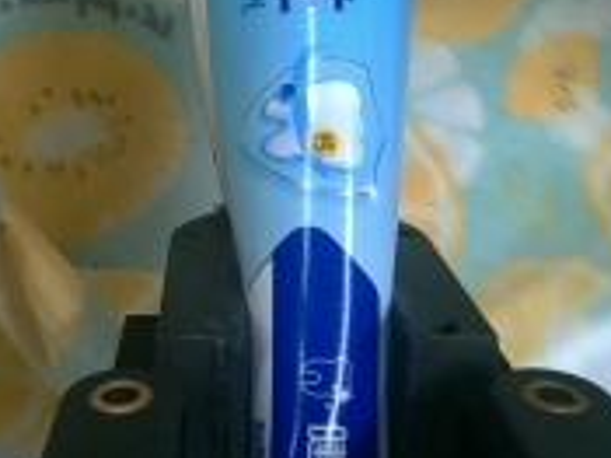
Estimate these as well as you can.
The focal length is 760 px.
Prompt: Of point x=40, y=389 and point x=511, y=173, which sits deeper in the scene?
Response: point x=511, y=173

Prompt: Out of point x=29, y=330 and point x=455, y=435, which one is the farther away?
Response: point x=29, y=330

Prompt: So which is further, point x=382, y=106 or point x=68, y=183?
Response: point x=68, y=183

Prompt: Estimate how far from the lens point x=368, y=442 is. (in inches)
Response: 3.0in

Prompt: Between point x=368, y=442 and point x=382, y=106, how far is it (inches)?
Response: 1.3in

